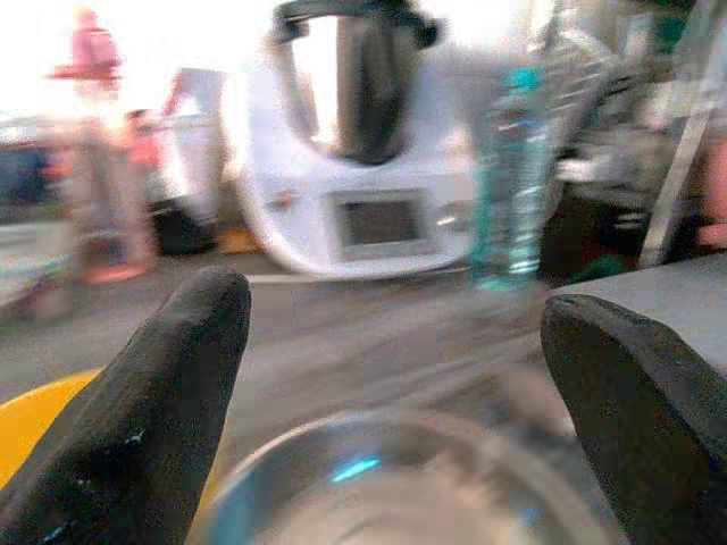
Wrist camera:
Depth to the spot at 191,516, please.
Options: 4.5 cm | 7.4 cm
7.4 cm

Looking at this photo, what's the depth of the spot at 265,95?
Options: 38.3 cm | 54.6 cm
54.6 cm

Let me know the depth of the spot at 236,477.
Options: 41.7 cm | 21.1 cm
21.1 cm

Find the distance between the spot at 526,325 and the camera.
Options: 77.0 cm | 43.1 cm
43.1 cm

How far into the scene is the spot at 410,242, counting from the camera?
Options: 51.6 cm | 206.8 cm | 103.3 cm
51.6 cm

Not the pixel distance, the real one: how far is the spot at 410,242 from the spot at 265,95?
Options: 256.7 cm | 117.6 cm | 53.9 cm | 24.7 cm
24.7 cm

